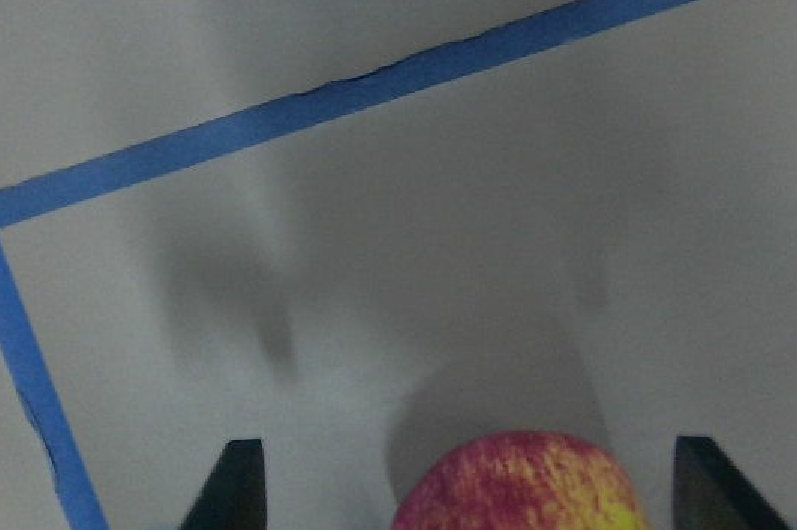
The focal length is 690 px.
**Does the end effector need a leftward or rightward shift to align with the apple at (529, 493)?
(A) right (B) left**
A

